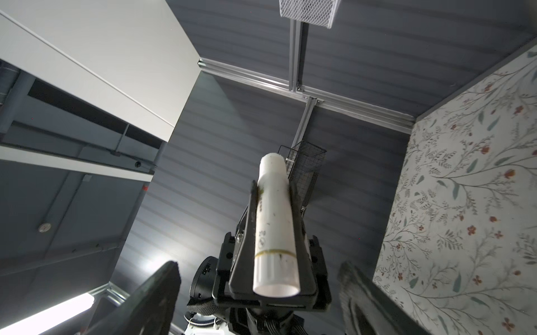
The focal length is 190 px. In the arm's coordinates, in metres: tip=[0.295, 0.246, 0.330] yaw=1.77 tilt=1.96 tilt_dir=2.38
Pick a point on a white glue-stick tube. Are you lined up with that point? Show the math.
White glue-stick tube: at (277, 282)
Where the gripper would land, going straight down: (267, 277)
Gap right in the image ~ 0.000 m
Gap up in the image ~ 0.001 m
Image right, in the arm's axes = (cos(yaw), sin(yaw)) = (cos(1.77), sin(1.77)) = (-0.198, 0.980)
Image up, in the arm's axes = (-sin(yaw), cos(yaw)) = (-0.980, -0.198)
Move = gap right * image right + gap up * image up = 0.000 * (-0.198, 0.980) + 0.001 * (-0.980, -0.198) = (-0.001, 0.000) m
Target = tip + move = (0.295, 0.246) + (-0.001, 0.000) = (0.294, 0.246) m
Length of the move = sqrt((-0.001)**2 + 0.000**2) = 0.001 m
Lined up (within 0.02 m)? 0.001 < 0.02, so yes
